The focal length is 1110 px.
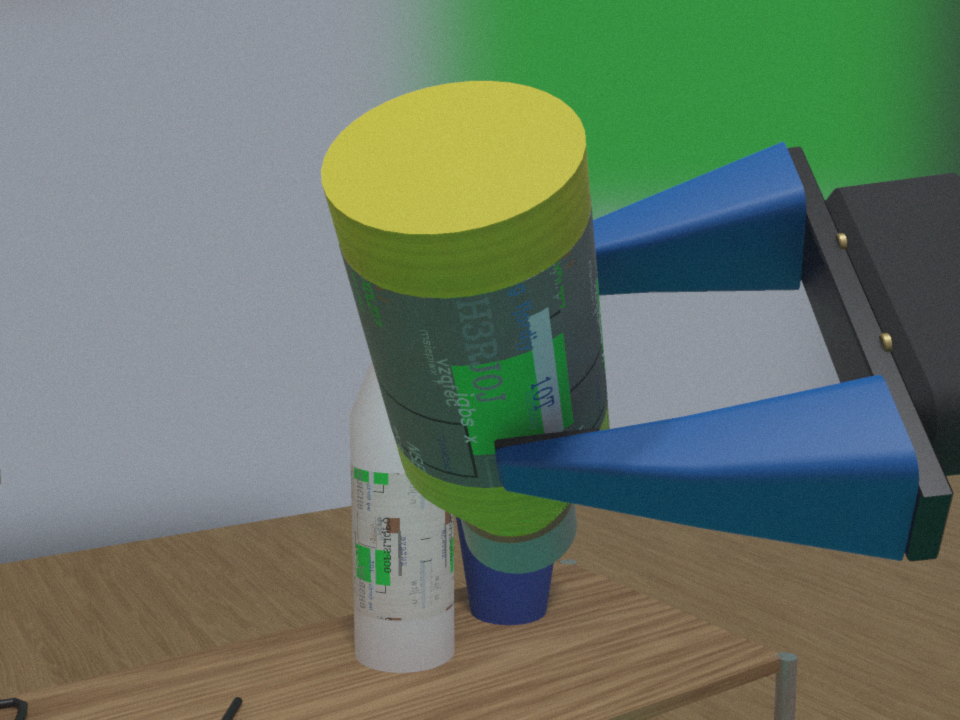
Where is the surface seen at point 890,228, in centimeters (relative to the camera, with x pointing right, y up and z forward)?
(9.3, 3.0, 25.1)

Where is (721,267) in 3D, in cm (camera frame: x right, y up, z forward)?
(5.9, 2.3, 27.2)

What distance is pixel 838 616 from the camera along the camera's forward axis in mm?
3363

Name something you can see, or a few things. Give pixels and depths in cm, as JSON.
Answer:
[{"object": "bottle", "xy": [475, 294], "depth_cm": 20.5}]

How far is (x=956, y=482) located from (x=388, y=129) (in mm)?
5155

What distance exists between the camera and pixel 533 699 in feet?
2.52

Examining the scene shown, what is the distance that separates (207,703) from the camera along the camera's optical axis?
76.5cm

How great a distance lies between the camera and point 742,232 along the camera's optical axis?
0.27m

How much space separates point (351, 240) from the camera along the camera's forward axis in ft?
0.68

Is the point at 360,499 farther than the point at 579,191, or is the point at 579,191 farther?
the point at 360,499

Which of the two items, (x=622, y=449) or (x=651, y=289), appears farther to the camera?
(x=651, y=289)

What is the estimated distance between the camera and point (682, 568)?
12.456 ft

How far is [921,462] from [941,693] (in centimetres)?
298.1

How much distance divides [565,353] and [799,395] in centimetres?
4.7

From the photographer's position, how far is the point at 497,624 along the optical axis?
0.90 meters

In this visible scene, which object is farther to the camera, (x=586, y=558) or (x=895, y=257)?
(x=586, y=558)

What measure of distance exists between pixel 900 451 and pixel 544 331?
69 millimetres

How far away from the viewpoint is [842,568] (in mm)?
3788
